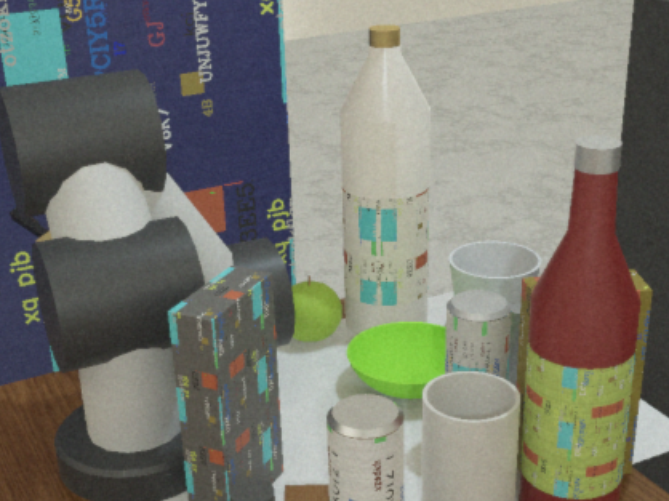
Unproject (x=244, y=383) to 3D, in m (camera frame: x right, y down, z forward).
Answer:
(-0.068, 0.100, 0.785)

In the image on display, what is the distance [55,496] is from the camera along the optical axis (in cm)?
85.0

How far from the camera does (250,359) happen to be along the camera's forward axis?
2.587 ft

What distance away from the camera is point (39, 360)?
4.381 ft

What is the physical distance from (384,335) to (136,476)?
0.311m

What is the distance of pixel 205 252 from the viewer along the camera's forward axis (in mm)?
904

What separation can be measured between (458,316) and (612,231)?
17.2 centimetres

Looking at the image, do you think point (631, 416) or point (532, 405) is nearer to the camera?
point (532, 405)

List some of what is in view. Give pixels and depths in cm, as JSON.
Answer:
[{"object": "bowl", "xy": [399, 357], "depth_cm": 103.0}, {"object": "can", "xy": [367, 488], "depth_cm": 70.2}, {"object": "bottle", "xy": [384, 189], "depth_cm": 101.3}]

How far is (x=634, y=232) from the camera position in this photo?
131.3 cm

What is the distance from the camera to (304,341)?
1.081m

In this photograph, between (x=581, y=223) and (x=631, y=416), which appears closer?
(x=581, y=223)

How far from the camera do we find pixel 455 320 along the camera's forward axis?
33.25 inches

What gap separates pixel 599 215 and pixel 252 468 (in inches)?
13.09

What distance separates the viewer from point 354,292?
1074 mm

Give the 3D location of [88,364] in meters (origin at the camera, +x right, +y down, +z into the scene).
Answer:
(-0.189, 0.087, 0.801)

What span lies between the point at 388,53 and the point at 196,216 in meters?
0.245
